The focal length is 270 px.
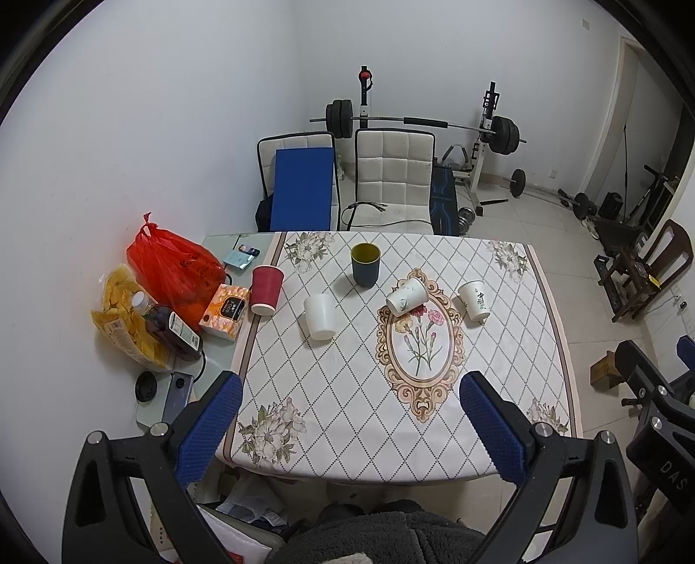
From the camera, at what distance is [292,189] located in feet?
4.016

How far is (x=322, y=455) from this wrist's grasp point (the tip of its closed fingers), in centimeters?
46.1

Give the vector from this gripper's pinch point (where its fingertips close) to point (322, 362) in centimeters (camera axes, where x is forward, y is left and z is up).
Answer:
(47.2, 6.3, -12.4)

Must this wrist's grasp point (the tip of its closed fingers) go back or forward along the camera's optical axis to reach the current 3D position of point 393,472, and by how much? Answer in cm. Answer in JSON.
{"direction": "forward", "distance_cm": 31.9}

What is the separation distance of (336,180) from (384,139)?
0.344m

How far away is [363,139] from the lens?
3.854 ft

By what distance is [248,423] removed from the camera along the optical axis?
20.50 inches

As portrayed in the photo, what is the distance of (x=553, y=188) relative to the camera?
7.267 ft

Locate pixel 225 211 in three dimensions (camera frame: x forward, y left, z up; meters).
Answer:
(1.022, 0.532, 0.355)

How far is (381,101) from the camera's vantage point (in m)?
1.823

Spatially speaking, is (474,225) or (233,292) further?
(474,225)

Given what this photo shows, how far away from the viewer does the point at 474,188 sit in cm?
213.6

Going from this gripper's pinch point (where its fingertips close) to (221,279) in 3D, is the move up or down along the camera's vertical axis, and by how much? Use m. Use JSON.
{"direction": "up", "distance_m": 0.078}

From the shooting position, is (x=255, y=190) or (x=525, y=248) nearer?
(x=525, y=248)

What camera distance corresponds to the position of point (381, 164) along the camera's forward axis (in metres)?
1.270

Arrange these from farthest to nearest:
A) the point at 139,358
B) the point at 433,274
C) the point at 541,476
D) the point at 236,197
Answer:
1. the point at 236,197
2. the point at 433,274
3. the point at 139,358
4. the point at 541,476

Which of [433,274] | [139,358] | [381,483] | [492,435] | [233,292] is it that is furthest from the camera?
[433,274]

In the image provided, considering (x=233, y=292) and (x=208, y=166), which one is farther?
(x=208, y=166)

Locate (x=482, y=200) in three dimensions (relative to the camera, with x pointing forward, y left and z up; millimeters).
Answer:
(2168, -1248, 883)

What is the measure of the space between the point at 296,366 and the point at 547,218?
2707 millimetres

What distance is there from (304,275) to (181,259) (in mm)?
350

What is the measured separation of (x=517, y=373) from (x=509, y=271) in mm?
334

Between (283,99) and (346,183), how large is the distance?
985mm

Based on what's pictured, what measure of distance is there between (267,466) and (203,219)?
33.60 inches

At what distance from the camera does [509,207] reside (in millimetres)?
2116

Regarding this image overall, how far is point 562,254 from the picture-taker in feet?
5.791

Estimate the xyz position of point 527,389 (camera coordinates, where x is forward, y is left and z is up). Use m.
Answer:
(0.518, -0.435, -0.234)
